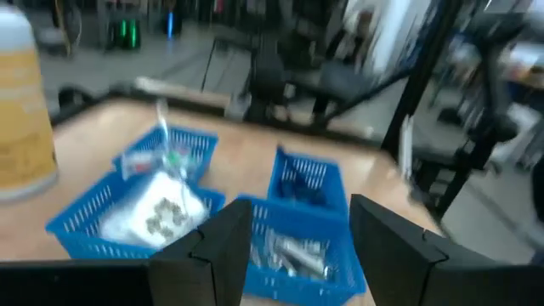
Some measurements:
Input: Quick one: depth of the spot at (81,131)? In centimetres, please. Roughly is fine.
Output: Approximately 52 centimetres
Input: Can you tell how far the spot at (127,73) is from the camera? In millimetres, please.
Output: Approximately 3389 millimetres
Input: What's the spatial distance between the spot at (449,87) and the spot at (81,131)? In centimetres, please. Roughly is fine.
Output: Approximately 441 centimetres
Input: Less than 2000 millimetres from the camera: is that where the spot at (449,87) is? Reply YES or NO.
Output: NO
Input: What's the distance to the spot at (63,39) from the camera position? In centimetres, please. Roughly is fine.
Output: Approximately 360 centimetres
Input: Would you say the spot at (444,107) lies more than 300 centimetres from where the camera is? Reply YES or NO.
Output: YES
